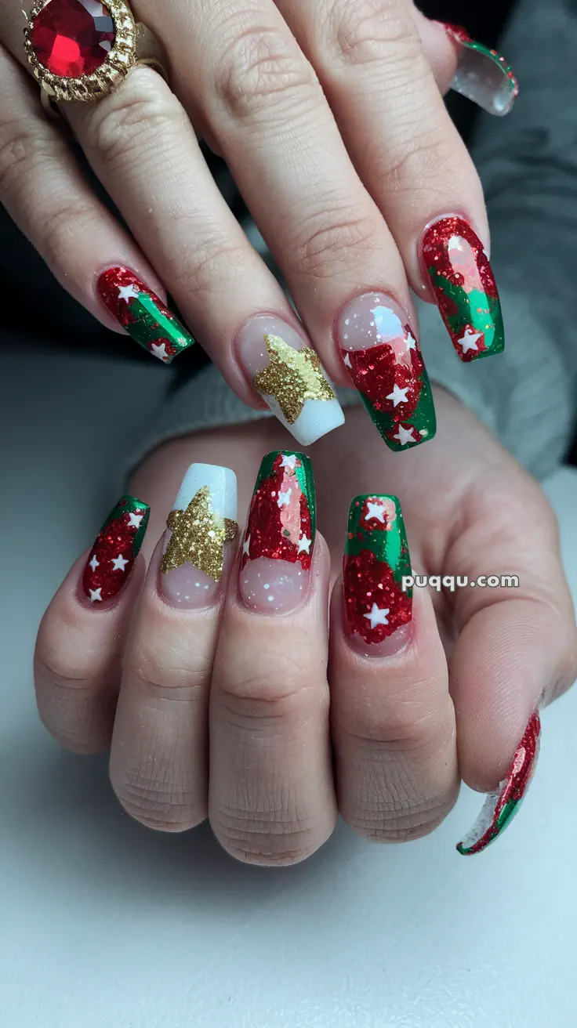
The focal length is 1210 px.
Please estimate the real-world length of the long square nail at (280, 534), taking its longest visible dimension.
2.3 centimeters.

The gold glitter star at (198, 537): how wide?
1.1 centimeters.

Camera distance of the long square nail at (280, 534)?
16.6 centimeters.

